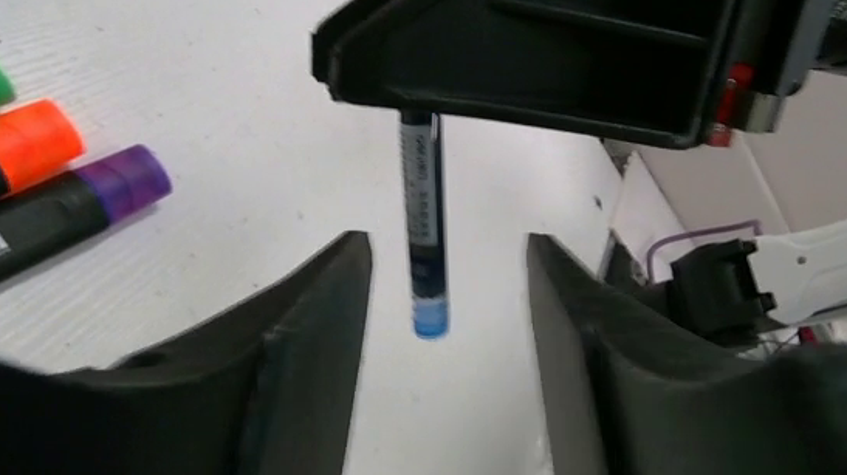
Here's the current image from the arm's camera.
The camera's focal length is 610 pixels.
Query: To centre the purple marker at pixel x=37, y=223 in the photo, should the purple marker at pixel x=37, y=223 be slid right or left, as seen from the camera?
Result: Right.
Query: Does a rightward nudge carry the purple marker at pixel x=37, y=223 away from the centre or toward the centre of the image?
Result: Toward the centre.
